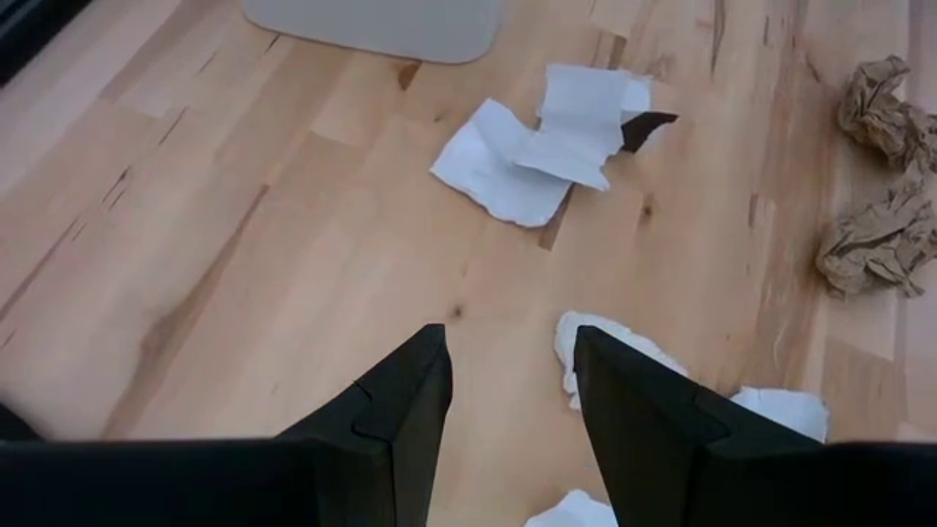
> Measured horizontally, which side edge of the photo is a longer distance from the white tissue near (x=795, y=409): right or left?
left
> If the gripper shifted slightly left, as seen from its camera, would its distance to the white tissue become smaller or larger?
larger
